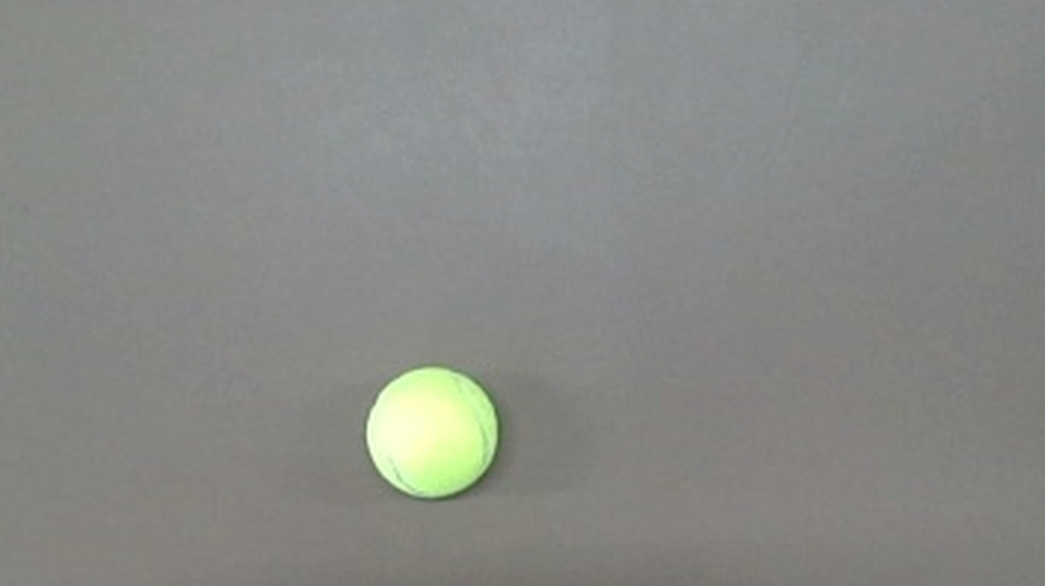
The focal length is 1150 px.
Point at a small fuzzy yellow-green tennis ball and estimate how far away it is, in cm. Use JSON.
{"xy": [433, 421], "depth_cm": 57.3}
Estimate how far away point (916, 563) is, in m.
0.616
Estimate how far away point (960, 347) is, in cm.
59.7
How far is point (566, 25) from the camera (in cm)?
58.3
